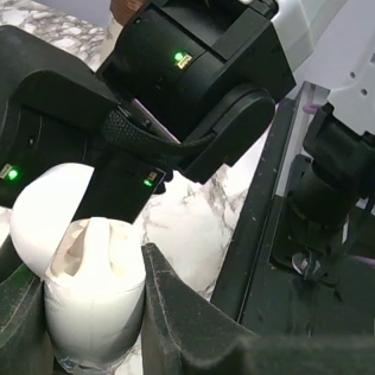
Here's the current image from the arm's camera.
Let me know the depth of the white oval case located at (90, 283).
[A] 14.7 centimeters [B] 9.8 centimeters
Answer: B
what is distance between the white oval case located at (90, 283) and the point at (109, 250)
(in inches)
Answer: 0.5 inches
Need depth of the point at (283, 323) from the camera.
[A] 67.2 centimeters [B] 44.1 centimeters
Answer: B
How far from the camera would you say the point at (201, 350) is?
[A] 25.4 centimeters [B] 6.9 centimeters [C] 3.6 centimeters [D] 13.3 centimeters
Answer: B
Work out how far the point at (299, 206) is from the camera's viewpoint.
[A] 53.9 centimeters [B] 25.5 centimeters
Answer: A
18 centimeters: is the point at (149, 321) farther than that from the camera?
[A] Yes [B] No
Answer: B
